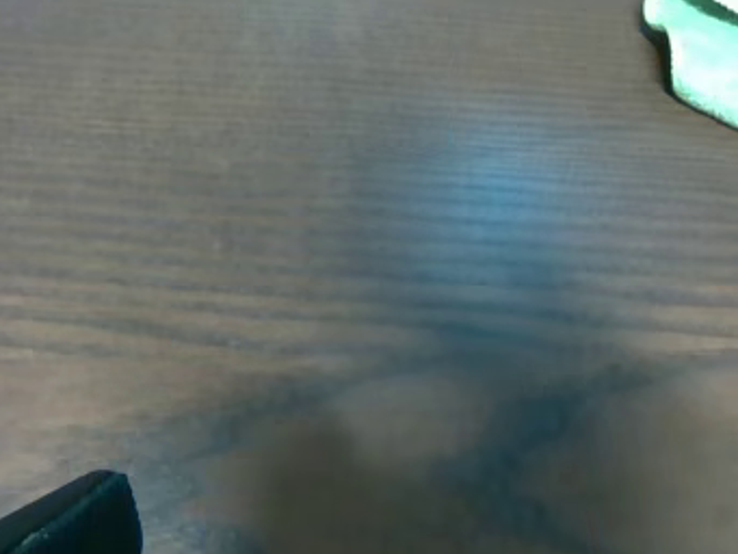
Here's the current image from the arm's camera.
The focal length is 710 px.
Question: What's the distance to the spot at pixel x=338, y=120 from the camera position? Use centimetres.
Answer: About 24.0 centimetres.

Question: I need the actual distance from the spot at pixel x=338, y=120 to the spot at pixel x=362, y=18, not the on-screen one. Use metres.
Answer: Roughly 0.048 metres in a straight line.

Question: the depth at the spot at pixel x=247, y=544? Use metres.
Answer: Looks like 0.182 metres.

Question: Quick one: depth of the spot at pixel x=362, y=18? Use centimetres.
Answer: Approximately 26.1 centimetres.

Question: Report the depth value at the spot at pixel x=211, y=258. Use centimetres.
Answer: Around 21.7 centimetres.

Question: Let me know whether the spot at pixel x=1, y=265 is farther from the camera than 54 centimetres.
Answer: nope

